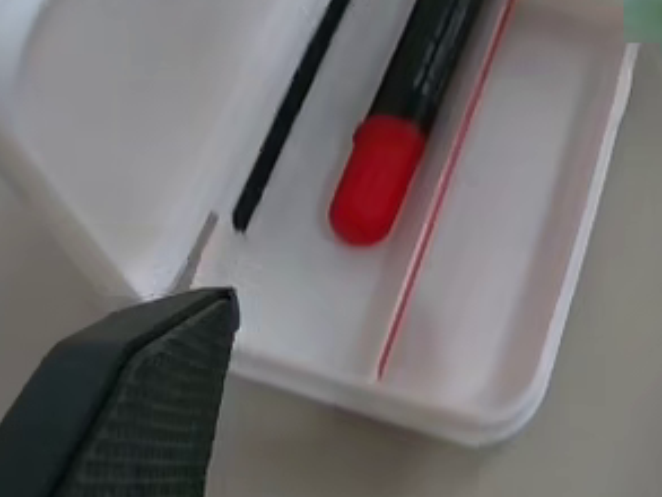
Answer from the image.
[request] what is distance between point <405, 145> and point <459, 202>
(in centimeters) Just the number.
[reply] 2.1
[request] Report the point-to-point distance between point <385, 50> and point <387, 258>. (in centimeters) Just the number.
[reply] 6.4
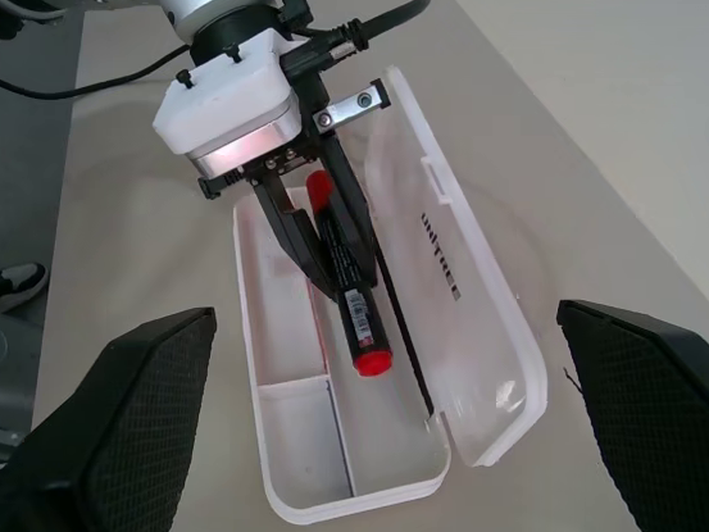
[request] what is distance between point <248, 85> and point <286, 309>
(in centimeters) Just the number.
[reply] 16.4
[request] Report the point-to-point distance between point <237, 359> and point <209, 273>. (in centimeters) Just the number.
[reply] 6.4
